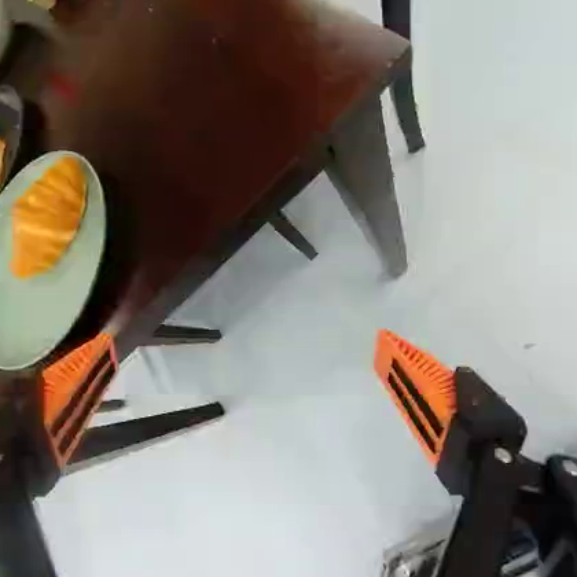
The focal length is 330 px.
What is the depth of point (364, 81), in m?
0.233
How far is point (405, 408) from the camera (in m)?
0.146
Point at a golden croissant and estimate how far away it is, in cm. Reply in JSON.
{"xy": [47, 219], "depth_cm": 32.6}
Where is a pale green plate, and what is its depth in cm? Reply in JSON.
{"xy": [19, 305], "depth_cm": 37.2}
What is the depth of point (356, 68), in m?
0.239
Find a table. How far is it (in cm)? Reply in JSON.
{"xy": [202, 83], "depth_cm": 31.6}
